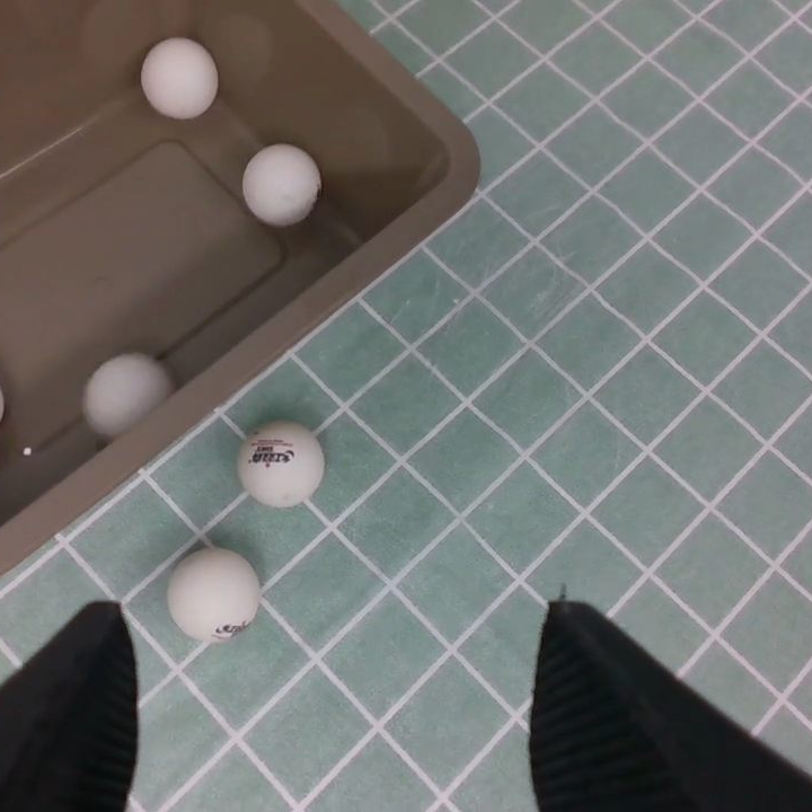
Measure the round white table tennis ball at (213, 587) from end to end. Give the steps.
Real size ≈ 3.9 cm
Endpoints: (213, 548), (213, 641)
Size in pixels = 641 − 548 = 93 px
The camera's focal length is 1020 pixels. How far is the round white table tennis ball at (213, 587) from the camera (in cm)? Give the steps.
Depth = focal length × real size / size in pixels = 1020 × 3.9 / 93 = 42.8 cm
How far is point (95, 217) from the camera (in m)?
0.537
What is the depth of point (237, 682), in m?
0.449
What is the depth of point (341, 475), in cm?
49.0
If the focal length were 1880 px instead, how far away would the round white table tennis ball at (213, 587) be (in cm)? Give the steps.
Depth = focal length × real size / size in pixels = 1880 × 3.9 / 93 = 78.8 cm
